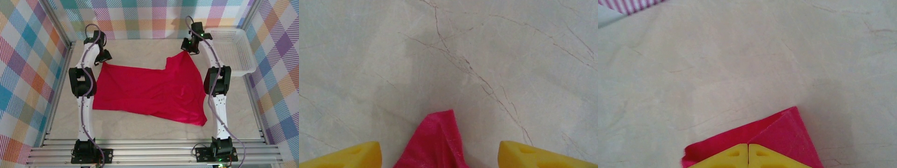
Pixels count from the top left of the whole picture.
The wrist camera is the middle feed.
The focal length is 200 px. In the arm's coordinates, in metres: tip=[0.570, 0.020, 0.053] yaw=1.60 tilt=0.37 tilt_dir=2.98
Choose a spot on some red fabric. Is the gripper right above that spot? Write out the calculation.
Red fabric: pixel (433, 166)
Where the gripper would land: (436, 134)
Offset right in the image ≈ -0.003 m
Offset up in the image ≈ -0.019 m
Image right, in the arm's axes = (cos(yaw), sin(yaw)) = (cos(1.60), sin(1.60)) = (-0.029, 1.000)
Image up, in the arm's axes = (-sin(yaw), cos(yaw)) = (-1.000, -0.029)
Move = offset right × image right + offset up × image up = -0.003 × (-0.029, 1.000) + (-0.019) × (-1.000, -0.029) = (0.019, -0.002) m
New position = tip + move = (0.570, 0.020) + (0.019, -0.002) = (0.589, 0.018) m
Length of the move = √(0.019² + (-0.002)²) = 0.019 m
Lined up (within 0.02 m)? 0.019 < 0.02, so yes
